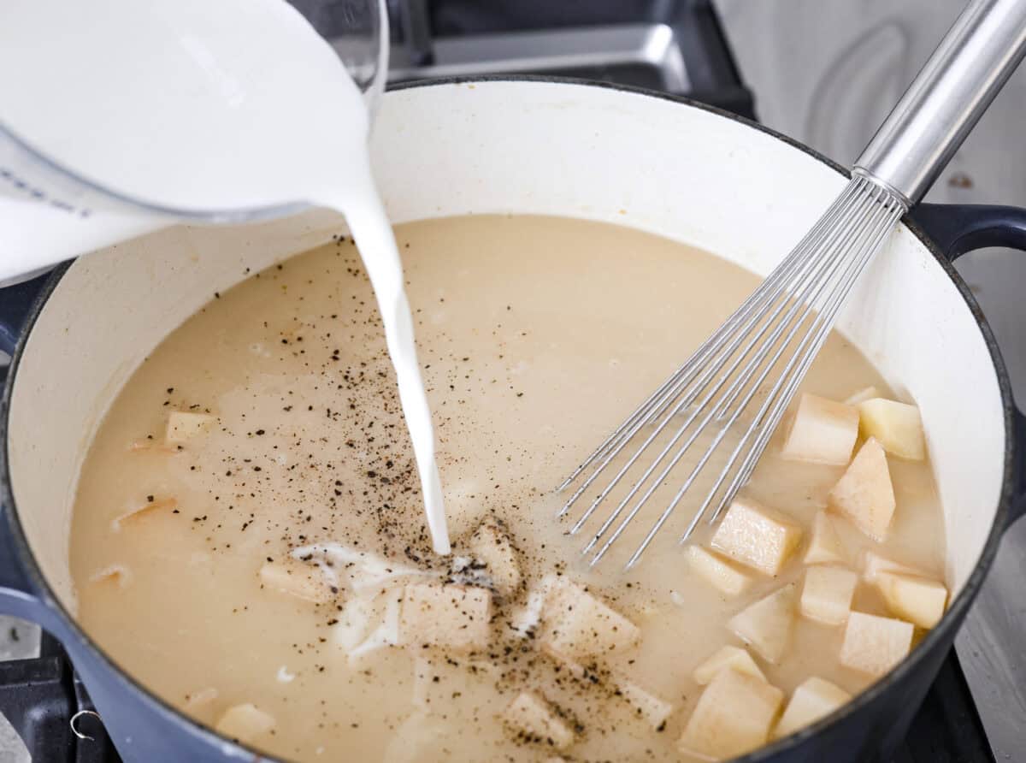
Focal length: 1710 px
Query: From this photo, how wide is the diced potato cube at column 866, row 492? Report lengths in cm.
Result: around 1.6 centimeters
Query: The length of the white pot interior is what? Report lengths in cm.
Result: around 25.1 centimeters
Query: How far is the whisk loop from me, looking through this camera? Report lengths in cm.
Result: around 47.8 centimeters
